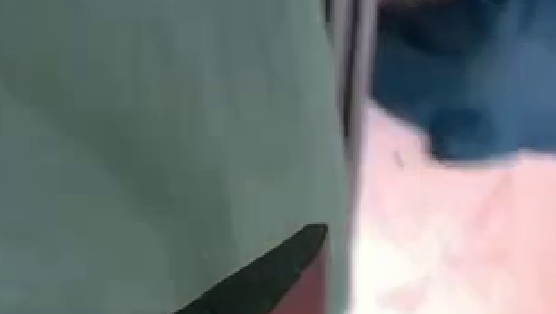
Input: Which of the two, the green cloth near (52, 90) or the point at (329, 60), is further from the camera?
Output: the point at (329, 60)
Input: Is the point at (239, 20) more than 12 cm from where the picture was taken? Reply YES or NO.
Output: YES
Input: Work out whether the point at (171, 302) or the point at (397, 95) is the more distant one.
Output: the point at (397, 95)
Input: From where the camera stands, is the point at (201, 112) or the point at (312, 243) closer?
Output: the point at (312, 243)
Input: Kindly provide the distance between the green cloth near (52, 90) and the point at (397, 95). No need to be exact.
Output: about 45 cm
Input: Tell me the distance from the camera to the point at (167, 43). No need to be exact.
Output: about 20 cm
